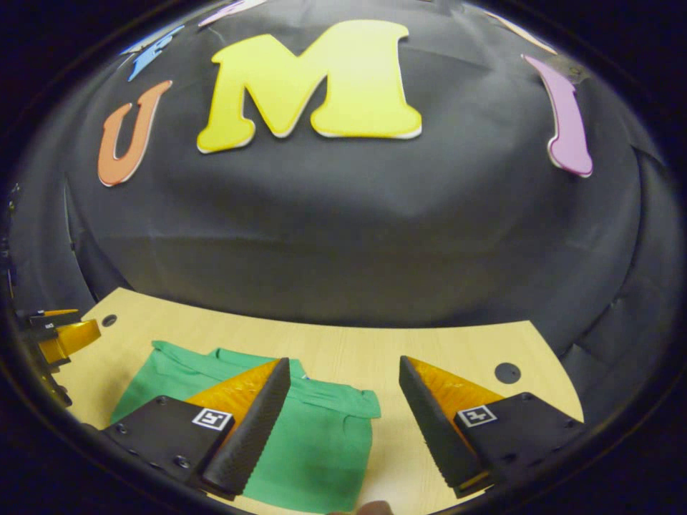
Q1. camera to the surface at <422, 418> distance pls
I need it in m. Format: JSON
A1. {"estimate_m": 0.082}

Q2. At what distance from the camera does the table at <425, 350> appear, in m? Format: JSON
A2. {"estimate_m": 0.351}

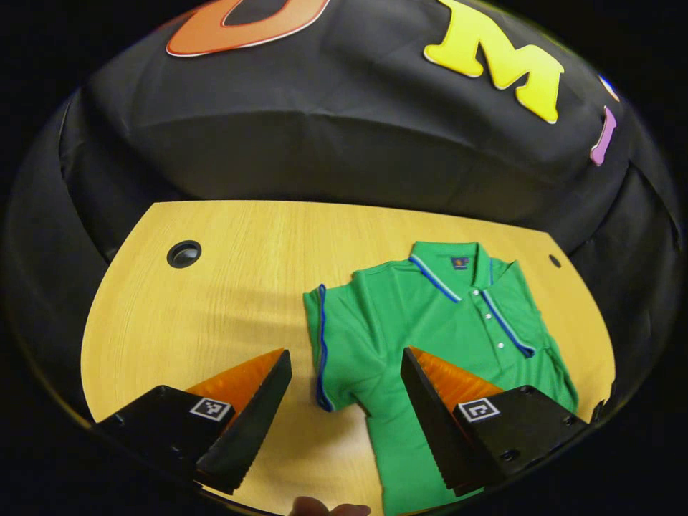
Q3. camera to the green polo shirt at <440, 337> distance pls
I need it in m. Format: JSON
A3. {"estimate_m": 0.237}

Q4. At what distance from the camera does the surface at <530, 177> appear, in m? Format: JSON
A4. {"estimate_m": 0.365}

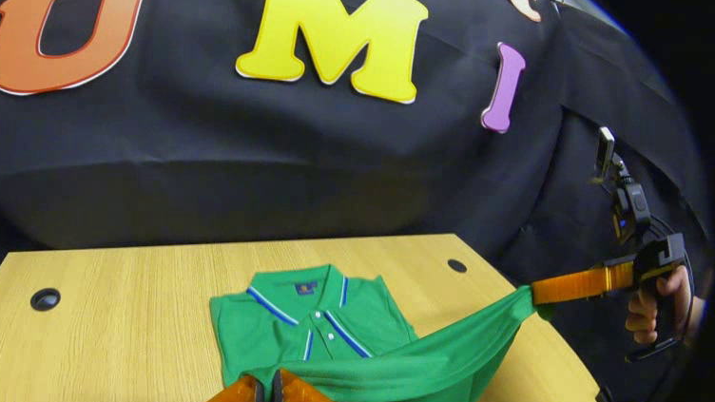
Q5. camera to the surface at <324, 336> distance pls
I need it in m. Format: JSON
A5. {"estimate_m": 0.365}

Q6. At what distance from the camera does the surface at <480, 153> appear, in m? Format: JSON
A6. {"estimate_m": 0.734}

